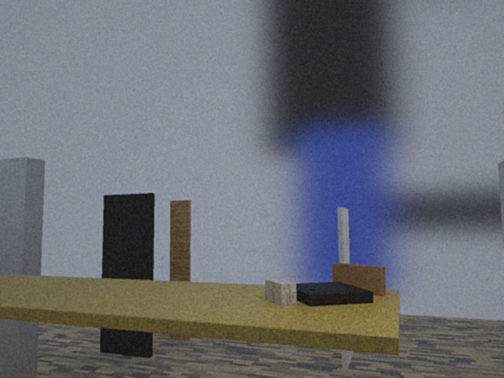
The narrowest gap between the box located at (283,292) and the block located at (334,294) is 0.02 m.
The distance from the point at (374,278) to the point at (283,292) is 0.28 m.
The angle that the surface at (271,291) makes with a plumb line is 0°.
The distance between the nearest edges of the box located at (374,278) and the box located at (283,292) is 0.21 m.
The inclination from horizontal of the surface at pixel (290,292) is 90°.
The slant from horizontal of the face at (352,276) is 90°.
